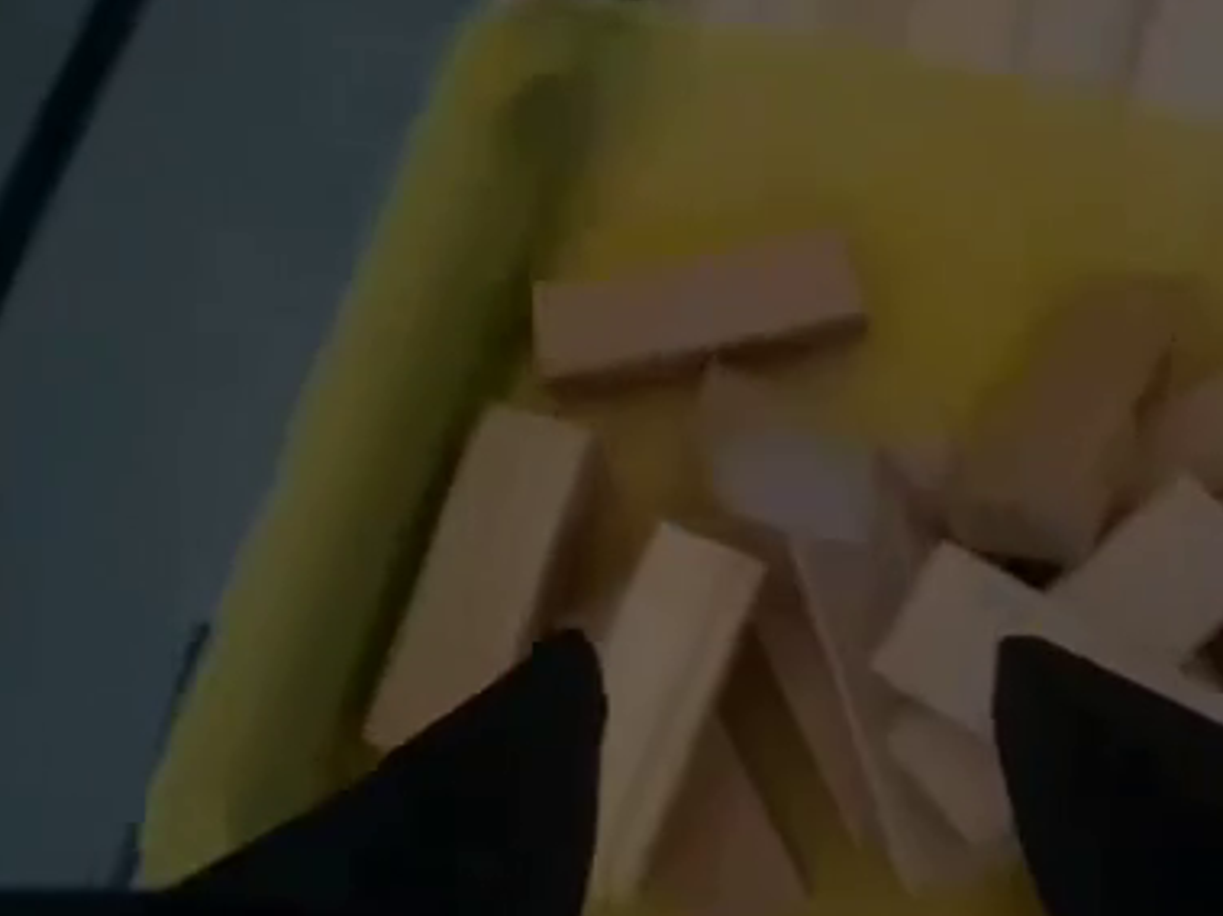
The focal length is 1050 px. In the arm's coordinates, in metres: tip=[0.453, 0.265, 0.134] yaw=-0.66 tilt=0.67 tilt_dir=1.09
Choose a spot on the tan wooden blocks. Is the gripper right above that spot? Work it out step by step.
Tan wooden blocks: pixel (972, 614)
Going straight down, the gripper lands at: (847, 760)
Offset right in the image ≈ 0.022 m
Offset up in the image ≈ 0.020 m
Image right, in the arm's axes = (cos(yaw), sin(yaw)) = (cos(-0.66), sin(-0.66)) = (0.790, -0.613)
Image up, in the arm's axes = (-sin(yaw), cos(yaw)) = (0.613, 0.790)
Move = offset right × image right + offset up × image up = 0.022 × (0.790, -0.613) + 0.020 × (0.613, 0.790) = (0.030, 0.002) m
Target = tip + move = (0.453, 0.265) + (0.030, 0.002) = (0.483, 0.267) m
Length of the move = √(0.030² + 0.002²) = 0.030 m
Lined up (within 0.02 m)? 0.030 ≥ 0.02, so no
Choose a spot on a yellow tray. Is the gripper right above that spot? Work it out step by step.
Yellow tray: pixel (375, 533)
Going straight down, the gripper lands at: (847, 760)
Offset right in the image ≈ -0.095 m
Offset up in the image ≈ 0.046 m
Image right, in the arm's axes = (cos(yaw), sin(yaw)) = (cos(-0.66), sin(-0.66)) = (0.790, -0.613)
Image up, in the arm's axes = (-sin(yaw), cos(yaw)) = (0.613, 0.790)
Move = offset right × image right + offset up × image up = -0.095 × (0.790, -0.613) + 0.046 × (0.613, 0.790) = (-0.047, 0.095) m
Target = tip + move = (0.453, 0.265) + (-0.047, 0.095) = (0.406, 0.360) m
Length of the move = √((-0.047)² + 0.095²) = 0.106 m
Lined up (within 0.02 m)? 0.106 ≥ 0.02, so no
